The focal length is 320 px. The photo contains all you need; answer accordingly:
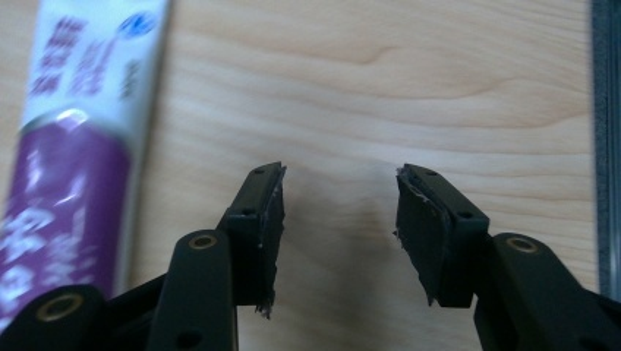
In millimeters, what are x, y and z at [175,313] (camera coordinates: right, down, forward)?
(-21, 22, 49)

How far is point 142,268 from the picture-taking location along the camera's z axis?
106 mm

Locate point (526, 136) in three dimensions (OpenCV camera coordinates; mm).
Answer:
(91, -16, 133)

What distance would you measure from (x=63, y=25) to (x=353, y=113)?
0.366 feet

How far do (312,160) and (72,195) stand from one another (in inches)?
3.00

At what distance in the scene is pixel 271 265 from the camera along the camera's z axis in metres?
0.081

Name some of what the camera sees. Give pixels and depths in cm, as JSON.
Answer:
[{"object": "tube", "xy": [69, 160], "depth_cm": 9.2}]

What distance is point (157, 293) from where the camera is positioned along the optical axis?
0.065 m

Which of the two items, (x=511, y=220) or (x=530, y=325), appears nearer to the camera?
(x=530, y=325)

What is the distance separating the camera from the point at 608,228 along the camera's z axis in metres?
0.125

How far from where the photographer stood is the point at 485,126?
5.21 inches

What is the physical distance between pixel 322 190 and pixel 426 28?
9.0 centimetres

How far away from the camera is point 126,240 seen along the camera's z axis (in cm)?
10.0

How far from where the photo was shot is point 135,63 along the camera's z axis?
111 millimetres

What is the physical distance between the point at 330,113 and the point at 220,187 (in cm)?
5.2

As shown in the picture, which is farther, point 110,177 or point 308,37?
point 308,37

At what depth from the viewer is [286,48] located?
0.134 metres

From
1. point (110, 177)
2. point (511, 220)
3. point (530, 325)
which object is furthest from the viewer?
point (511, 220)
